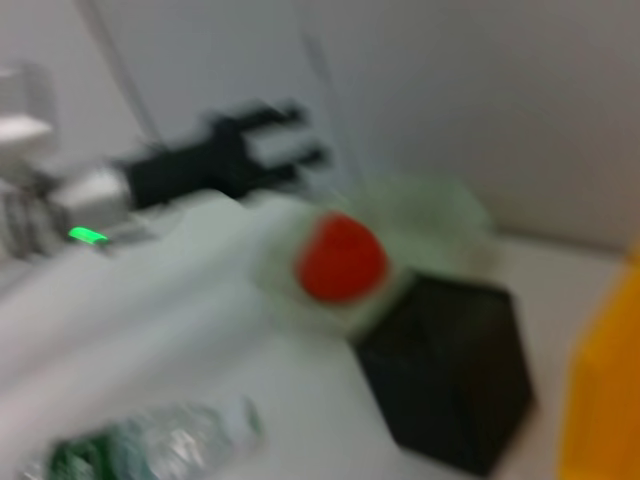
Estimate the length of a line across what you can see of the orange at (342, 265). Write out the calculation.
Real size ≈ 7.8 cm
Endpoints: (321, 301), (365, 227)
Apparent size = √((365 - 321)² + (301 - 227)²) = 86 px
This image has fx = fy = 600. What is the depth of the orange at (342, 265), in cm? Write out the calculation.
Depth = focal length · real size / apparent size = 600 · 7.8 / 86 = 54.4 cm
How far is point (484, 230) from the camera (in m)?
0.57
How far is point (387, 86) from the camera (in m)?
0.57
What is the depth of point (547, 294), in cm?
50.0
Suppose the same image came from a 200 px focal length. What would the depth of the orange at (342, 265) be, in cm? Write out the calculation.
Depth = focal length · real size / apparent size = 200 · 7.8 / 86 = 18.1 cm
